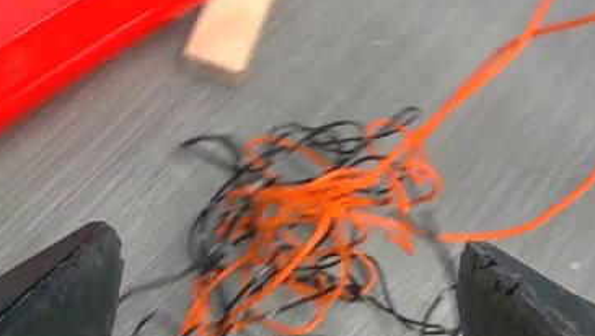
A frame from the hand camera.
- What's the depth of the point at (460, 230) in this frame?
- 292 millimetres
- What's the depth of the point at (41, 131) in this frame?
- 275 millimetres
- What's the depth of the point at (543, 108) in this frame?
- 318 millimetres
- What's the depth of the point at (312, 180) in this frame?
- 286 millimetres
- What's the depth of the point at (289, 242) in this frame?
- 273 millimetres
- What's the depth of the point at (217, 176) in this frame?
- 281 millimetres
